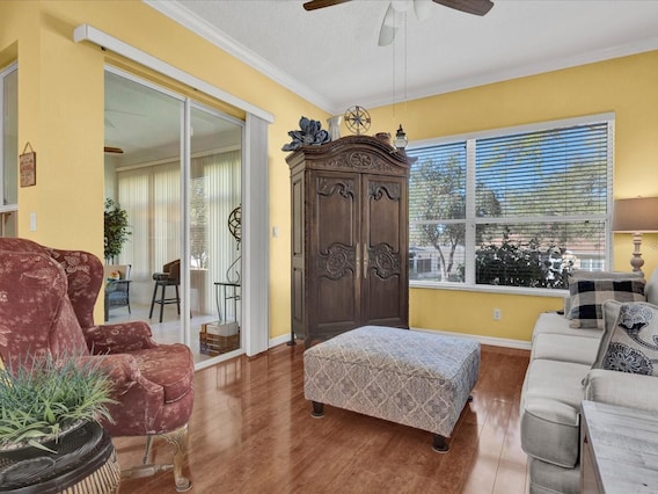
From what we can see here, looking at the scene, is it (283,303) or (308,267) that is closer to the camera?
(308,267)

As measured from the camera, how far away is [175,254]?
301cm

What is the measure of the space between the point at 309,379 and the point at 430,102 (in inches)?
133

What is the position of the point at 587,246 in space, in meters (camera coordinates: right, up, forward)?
(2.45, 0.01, 3.50)

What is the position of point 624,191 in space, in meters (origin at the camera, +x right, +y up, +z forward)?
(2.63, 0.49, 3.30)

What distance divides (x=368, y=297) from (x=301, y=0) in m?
2.50

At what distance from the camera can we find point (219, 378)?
2909mm

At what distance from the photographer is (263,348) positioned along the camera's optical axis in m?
3.62

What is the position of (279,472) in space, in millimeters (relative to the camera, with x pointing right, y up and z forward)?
(-232, -1058, 1722)

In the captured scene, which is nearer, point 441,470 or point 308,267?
point 441,470

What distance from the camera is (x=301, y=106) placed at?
427 cm

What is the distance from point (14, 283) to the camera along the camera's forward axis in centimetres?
133

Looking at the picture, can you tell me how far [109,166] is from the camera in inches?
99.8

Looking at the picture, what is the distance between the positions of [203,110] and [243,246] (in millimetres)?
1255

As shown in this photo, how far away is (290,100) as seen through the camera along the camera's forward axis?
160 inches

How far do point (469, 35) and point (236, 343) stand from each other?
11.3 ft

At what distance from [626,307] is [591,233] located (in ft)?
8.74

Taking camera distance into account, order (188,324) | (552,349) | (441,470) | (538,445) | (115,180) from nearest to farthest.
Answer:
(538,445)
(441,470)
(552,349)
(115,180)
(188,324)

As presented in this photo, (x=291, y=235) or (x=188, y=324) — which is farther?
(x=291, y=235)

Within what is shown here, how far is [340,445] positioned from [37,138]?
95.2 inches

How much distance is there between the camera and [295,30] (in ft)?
9.98

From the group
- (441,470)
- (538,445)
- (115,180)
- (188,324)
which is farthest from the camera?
(188,324)

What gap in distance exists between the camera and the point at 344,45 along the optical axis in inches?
129
